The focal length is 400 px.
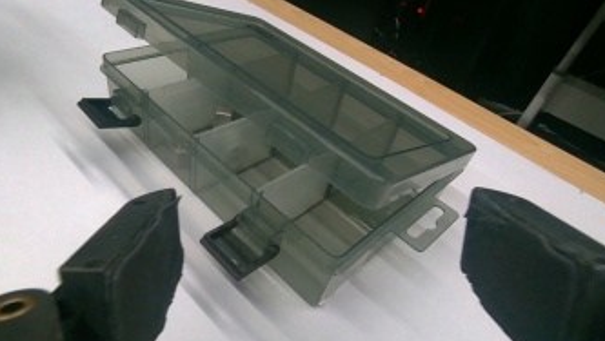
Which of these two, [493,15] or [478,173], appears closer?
[478,173]

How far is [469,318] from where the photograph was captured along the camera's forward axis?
0.20 metres

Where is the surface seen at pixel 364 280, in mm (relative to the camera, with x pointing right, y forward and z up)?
(32, 207, -58)

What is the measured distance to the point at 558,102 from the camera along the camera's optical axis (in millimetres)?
1446

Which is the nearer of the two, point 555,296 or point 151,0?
point 555,296

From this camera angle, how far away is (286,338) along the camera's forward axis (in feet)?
0.57

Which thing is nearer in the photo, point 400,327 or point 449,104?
point 400,327

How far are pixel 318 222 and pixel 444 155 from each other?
80mm

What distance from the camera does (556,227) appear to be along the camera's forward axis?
2.96 inches

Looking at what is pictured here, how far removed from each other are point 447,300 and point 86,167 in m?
0.21

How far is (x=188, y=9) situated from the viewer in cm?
24.7

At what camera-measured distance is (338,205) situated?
237mm

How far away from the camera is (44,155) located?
225 millimetres

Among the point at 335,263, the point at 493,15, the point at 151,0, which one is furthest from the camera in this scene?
the point at 493,15

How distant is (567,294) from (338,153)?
98 millimetres

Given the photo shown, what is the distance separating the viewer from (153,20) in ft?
0.65

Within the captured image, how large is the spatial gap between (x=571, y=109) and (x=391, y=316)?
61.53 inches

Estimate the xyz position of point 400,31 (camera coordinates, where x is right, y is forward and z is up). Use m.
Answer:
(0.435, 1.804, 0.618)

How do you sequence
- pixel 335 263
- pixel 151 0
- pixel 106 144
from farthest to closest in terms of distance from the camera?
pixel 106 144 > pixel 151 0 > pixel 335 263

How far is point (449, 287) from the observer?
216 mm

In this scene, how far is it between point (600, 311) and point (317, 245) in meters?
0.11

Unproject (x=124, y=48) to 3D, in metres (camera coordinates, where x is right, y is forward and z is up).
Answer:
(-0.156, 0.342, 0.107)

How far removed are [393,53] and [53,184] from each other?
5.970ft
